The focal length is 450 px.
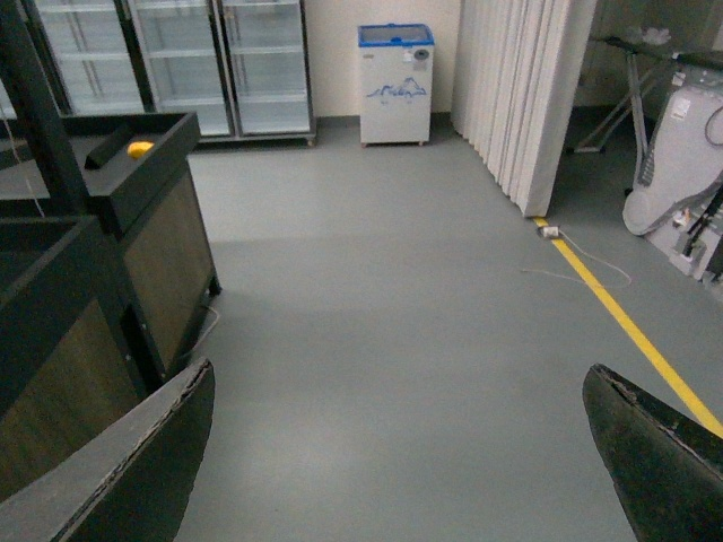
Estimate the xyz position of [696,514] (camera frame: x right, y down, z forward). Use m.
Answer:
(0.053, 0.038, 0.071)

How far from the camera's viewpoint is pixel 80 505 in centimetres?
6.0

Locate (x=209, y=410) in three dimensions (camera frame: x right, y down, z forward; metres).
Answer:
(-0.033, 0.029, 0.097)

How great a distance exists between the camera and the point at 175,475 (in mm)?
82

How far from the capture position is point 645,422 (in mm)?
80

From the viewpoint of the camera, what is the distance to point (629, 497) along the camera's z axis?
8.5 cm

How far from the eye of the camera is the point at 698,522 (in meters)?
0.070

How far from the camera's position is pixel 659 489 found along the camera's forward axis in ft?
0.254

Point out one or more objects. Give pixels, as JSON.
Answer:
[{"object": "small freezer", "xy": [395, 85]}, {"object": "curtain", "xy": [520, 92]}]

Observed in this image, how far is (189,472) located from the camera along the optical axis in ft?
0.286

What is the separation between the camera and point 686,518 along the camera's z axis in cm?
7.3
